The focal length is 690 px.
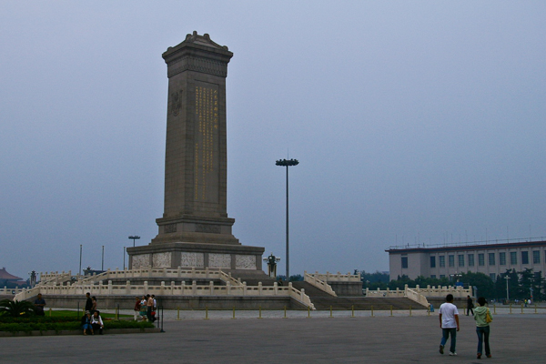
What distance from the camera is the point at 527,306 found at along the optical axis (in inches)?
2886

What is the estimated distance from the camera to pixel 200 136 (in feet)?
186

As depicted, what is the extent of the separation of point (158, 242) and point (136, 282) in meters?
7.56

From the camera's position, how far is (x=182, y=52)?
57.3 metres

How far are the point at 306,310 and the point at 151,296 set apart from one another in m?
13.1

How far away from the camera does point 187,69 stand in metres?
56.8

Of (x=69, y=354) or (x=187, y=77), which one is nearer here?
(x=69, y=354)

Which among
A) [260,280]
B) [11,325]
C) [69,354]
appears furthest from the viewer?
[260,280]

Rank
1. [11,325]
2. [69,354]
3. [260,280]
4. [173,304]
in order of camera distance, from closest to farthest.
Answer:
[69,354] → [11,325] → [173,304] → [260,280]

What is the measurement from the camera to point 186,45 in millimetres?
56875

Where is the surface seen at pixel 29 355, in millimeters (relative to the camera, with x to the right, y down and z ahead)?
(-5837, 4157, 16641)

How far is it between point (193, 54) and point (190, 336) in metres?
38.0

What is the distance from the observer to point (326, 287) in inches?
2019

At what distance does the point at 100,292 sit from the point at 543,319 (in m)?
25.4

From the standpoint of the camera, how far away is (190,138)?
184 ft

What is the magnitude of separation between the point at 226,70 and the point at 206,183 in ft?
32.6

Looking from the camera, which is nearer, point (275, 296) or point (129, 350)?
point (129, 350)

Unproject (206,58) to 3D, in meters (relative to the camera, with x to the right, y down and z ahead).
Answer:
(-5.58, -10.29, 57.91)

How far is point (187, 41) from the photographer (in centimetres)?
5728

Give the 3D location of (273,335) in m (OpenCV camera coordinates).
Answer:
(0.02, 5.08, 23.00)

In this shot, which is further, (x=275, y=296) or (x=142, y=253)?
(x=142, y=253)

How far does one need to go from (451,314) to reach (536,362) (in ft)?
7.95

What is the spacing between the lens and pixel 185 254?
174 feet
